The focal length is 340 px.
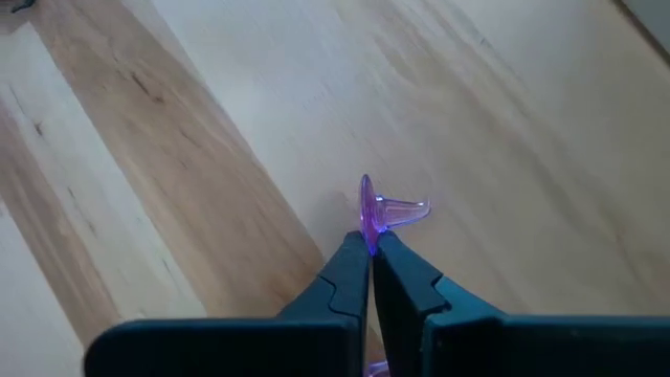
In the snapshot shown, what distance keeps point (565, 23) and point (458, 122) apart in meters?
0.048

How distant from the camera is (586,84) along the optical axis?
108mm

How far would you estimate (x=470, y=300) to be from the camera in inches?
2.55

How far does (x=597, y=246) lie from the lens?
104 mm

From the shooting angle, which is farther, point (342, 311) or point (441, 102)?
point (441, 102)

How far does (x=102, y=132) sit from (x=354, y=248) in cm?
10.3

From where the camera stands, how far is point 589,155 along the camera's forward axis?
0.107m

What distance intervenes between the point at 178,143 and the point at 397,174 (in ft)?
0.254

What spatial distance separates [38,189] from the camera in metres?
0.124

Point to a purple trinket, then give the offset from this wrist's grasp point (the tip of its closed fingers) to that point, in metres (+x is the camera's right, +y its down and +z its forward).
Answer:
(379,214), offset (0.002, -0.010, 0.001)

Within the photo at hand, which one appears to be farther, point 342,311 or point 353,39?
point 353,39

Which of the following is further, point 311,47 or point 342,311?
point 311,47

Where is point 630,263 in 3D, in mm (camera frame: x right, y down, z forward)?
(88, 23, 103)

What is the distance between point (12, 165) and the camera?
0.413 ft

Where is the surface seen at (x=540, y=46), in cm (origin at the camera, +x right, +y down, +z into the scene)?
(6.6, -4.7, 11.1)

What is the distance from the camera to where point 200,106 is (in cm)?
12.1

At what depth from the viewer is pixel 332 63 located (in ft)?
0.385
